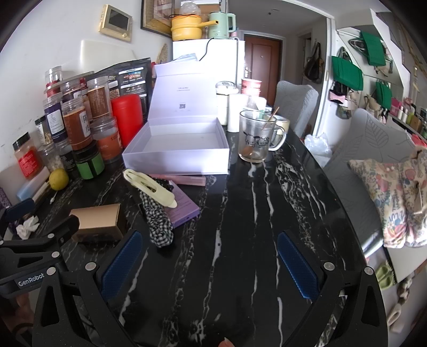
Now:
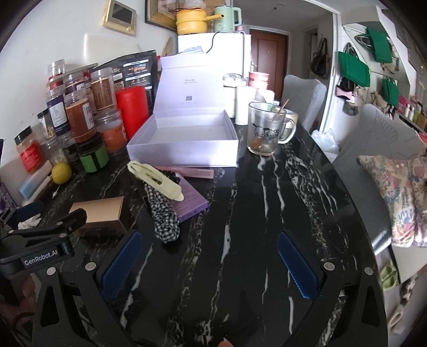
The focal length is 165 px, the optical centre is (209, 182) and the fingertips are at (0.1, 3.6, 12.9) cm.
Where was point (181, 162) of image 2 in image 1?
[174, 170]
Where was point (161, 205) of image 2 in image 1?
[155, 212]
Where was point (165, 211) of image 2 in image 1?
[159, 218]
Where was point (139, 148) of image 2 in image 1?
[134, 156]
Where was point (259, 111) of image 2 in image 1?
[250, 120]
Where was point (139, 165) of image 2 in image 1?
[134, 173]
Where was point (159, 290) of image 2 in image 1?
[155, 292]
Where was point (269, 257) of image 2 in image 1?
[258, 260]
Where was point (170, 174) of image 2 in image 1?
[164, 182]
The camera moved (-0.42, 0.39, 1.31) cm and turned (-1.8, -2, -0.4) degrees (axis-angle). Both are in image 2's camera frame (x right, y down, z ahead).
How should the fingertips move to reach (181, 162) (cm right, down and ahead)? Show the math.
Same point in image 1: (174, 170)
Lens distortion: small
Without the rotation = (174, 170) rotated by (1.8, 2, 0.4) degrees = (180, 165)
Disparity in y = 165 - 162 = 3 px, too small to triangulate
Estimated depth ≈ 32.2 cm
Right of the camera ≈ -5.7 cm
Down from the camera ≈ -3.9 cm
From the fingertips = (right, down, depth) - fingertips = (-5.7, -3.9, 32.2) - (0.1, 3.6, 12.9) = (-5.8, -7.5, 19.3) cm
Between the fingers? no
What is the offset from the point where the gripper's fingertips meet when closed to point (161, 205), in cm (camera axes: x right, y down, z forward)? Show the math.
Same point in image 1: (155, 212)
Lens distortion: small
Without the rotation = (155, 212) rotated by (1.8, 2, 0.4) degrees = (161, 206)
Disparity in y = 206 - 205 = 1 px, too small to triangulate
Estimated depth ≈ 21.1 cm
Right of the camera ≈ -6.5 cm
Down from the camera ≈ 3.2 cm
From the fingertips = (right, down, depth) - fingertips = (-6.5, 3.2, 21.1) - (0.1, 3.6, 12.9) = (-6.6, -0.4, 8.2) cm
Between the fingers? no
